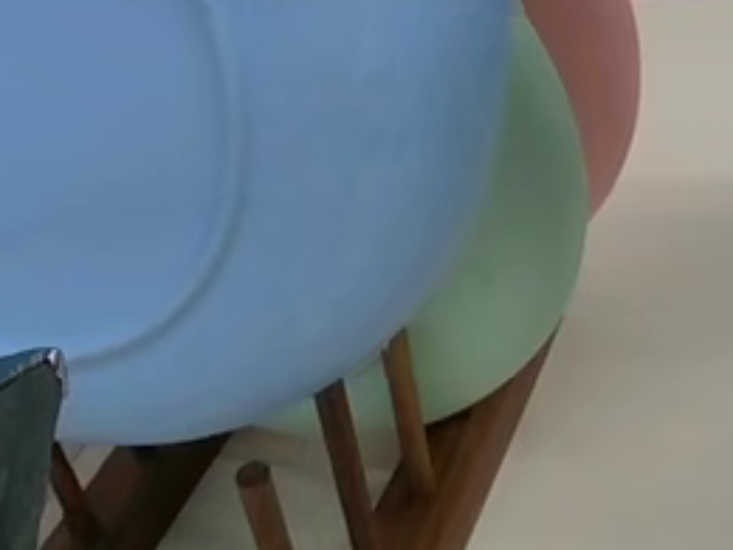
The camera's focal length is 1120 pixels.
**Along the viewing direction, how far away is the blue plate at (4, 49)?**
17.7 centimetres.

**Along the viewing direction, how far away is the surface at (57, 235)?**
19.7 centimetres.

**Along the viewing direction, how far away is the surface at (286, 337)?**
19.9 centimetres.

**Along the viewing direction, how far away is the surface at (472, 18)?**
17.4 centimetres.

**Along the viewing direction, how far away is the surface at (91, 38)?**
17.2 centimetres.

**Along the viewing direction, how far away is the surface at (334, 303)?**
19.4 centimetres.

